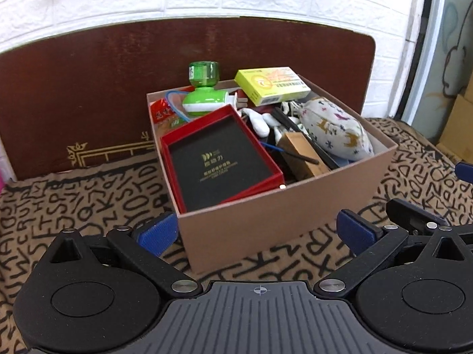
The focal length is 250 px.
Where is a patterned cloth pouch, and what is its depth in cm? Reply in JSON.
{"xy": [336, 132], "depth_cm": 31.3}
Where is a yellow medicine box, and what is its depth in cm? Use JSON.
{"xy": [272, 85], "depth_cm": 39.0}
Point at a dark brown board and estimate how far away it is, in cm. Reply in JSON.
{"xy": [80, 93], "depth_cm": 34.6}
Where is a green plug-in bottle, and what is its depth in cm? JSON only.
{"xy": [203, 86], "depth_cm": 35.2}
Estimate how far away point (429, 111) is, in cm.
91.5
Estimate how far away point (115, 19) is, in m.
0.327
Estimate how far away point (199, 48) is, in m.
0.399
